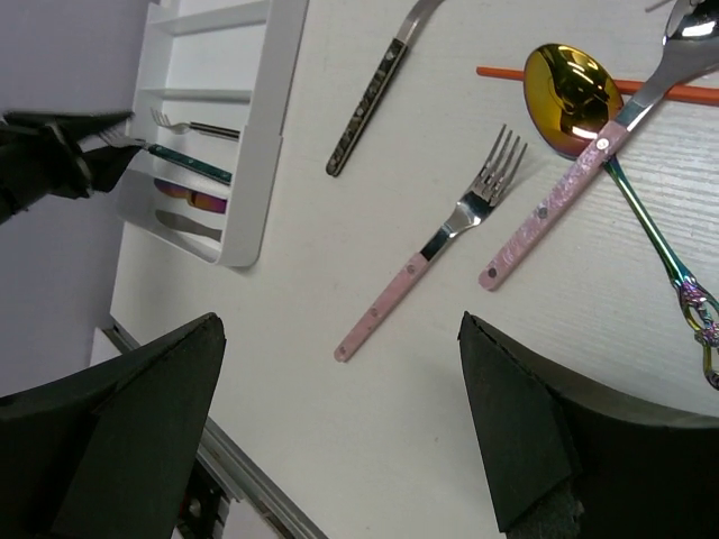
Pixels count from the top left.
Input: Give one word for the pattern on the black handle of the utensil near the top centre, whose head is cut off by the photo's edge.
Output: Mottled
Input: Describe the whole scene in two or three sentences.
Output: Assorted cutlery lies on a white tabletop, including a fork and a spoon with pink handles, a gold-bowled spoon and an orange stick. A white compartment tray at the upper left already holds some utensils, with a second dark gripper beside it. Two dark gripper jaws frame the bottom of the view.
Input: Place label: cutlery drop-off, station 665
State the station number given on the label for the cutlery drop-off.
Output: Station 665
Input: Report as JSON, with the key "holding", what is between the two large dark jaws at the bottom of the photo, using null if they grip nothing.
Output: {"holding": null}
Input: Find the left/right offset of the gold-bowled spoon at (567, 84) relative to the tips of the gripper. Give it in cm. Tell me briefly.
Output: Close to 11.5 cm right.
